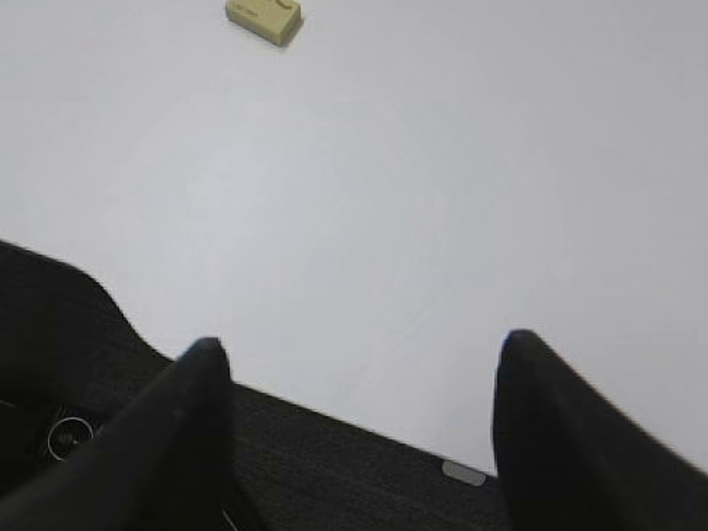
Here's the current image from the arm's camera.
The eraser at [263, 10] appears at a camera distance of 0.347 metres.
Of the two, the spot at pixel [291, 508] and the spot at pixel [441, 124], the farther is the spot at pixel [291, 508].
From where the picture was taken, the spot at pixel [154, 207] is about 0.331 metres away.
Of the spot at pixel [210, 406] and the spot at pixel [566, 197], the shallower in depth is the spot at pixel [210, 406].
